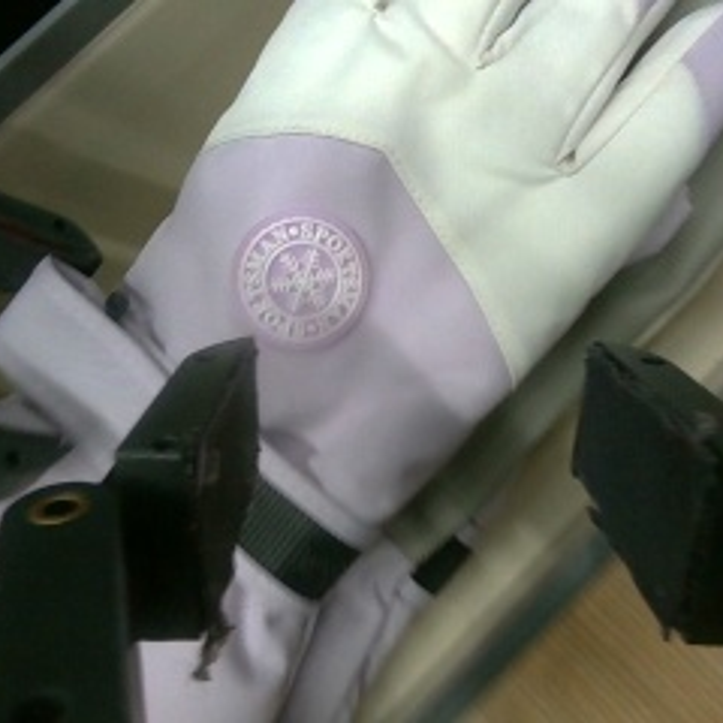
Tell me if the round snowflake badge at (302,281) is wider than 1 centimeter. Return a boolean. True
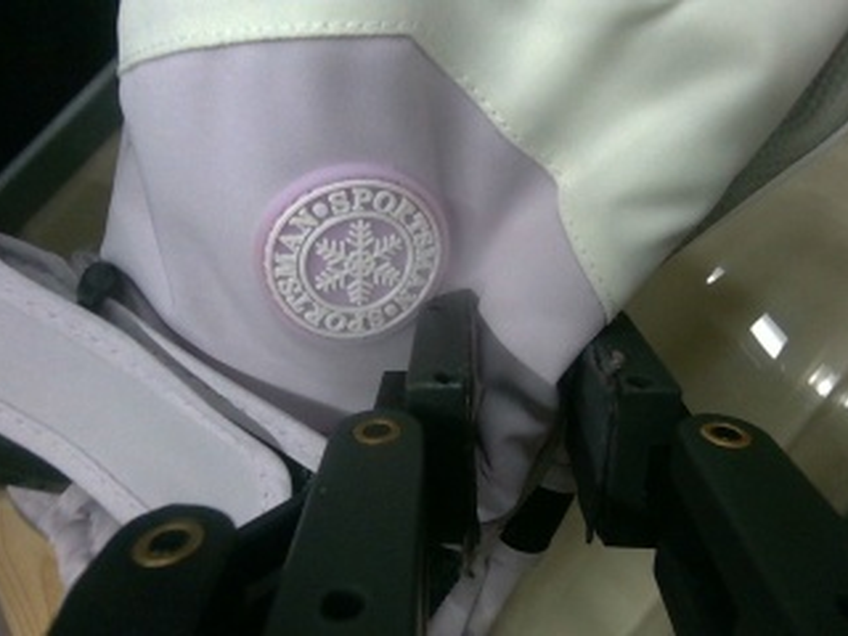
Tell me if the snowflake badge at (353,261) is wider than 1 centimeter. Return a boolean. True
